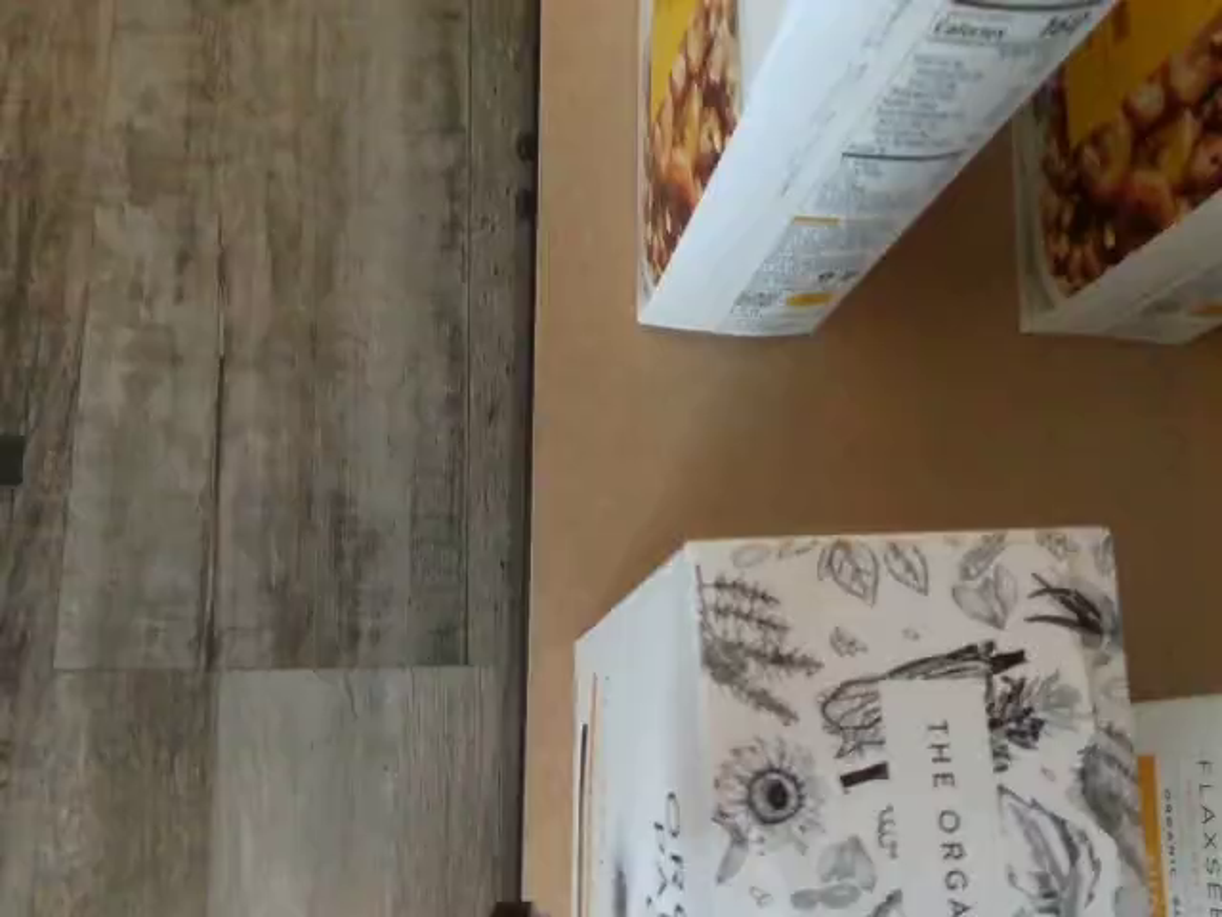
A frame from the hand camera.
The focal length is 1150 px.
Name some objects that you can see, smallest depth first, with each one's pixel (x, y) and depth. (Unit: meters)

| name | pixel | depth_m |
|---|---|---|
| white floral box | [942, 723] | 0.158 |
| white flaxseed box | [785, 146] | 0.247 |
| white flaxseed box | [1119, 153] | 0.321 |

